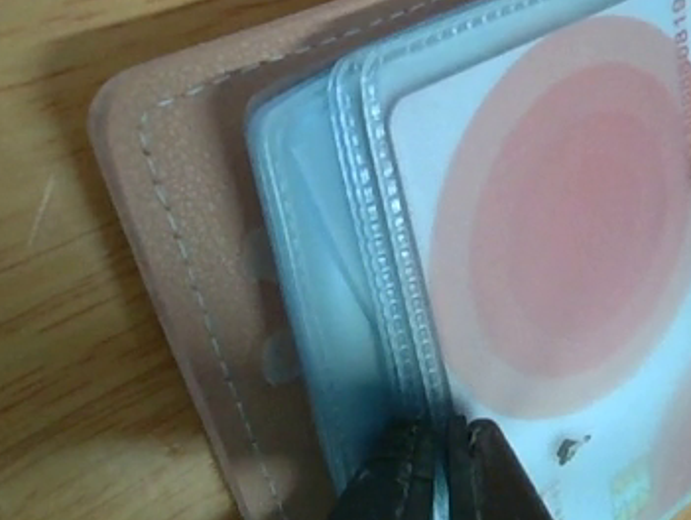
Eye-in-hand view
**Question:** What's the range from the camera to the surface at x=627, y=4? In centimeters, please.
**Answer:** The surface at x=627, y=4 sits about 9.2 centimeters away.

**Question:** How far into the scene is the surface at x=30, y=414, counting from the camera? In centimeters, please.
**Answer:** That's 7.8 centimeters.

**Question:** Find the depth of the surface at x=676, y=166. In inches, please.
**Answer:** Around 4.1 inches.

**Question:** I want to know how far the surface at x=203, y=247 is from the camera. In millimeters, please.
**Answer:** About 81 millimeters.

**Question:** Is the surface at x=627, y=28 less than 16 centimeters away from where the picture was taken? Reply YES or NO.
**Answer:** YES

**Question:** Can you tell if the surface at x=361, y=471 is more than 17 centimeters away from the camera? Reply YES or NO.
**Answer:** NO

